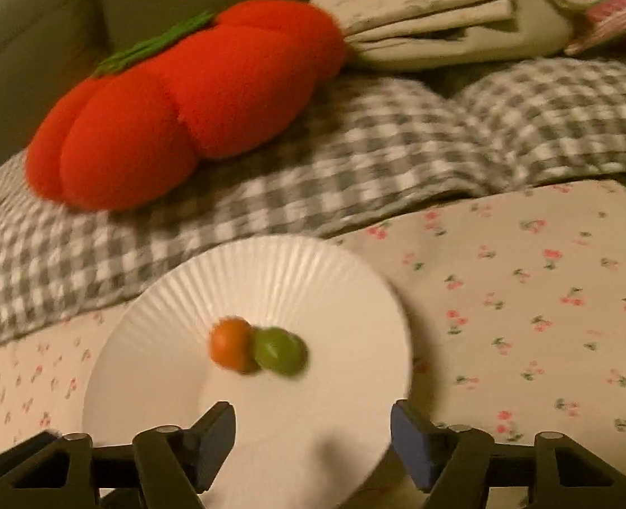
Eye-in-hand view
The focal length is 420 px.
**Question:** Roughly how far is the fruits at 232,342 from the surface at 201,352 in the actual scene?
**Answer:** 3.8 centimetres

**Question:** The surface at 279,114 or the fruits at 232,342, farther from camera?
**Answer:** the surface at 279,114

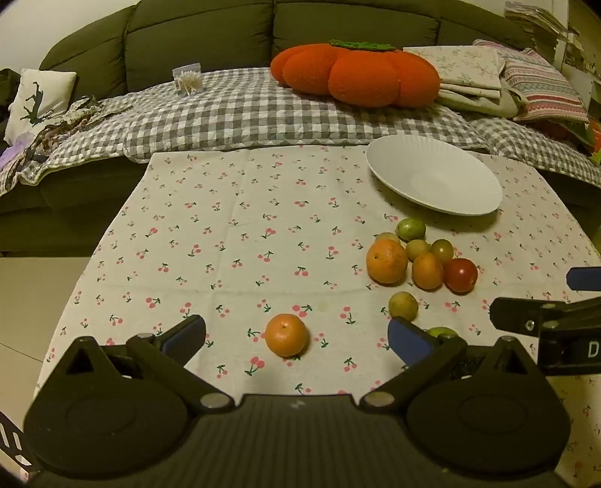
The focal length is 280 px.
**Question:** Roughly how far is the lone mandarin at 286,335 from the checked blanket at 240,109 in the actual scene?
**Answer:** 42.2 centimetres

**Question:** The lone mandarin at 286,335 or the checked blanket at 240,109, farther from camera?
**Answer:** the checked blanket

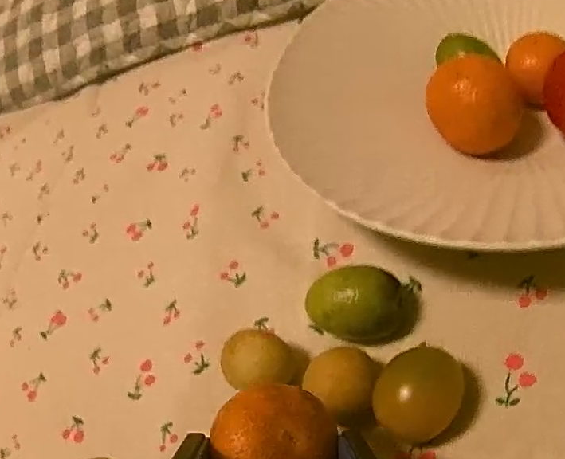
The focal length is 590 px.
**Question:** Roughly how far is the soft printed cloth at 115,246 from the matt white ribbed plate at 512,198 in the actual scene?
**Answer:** 20.5 centimetres

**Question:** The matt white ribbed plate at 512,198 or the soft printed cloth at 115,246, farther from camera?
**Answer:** the soft printed cloth

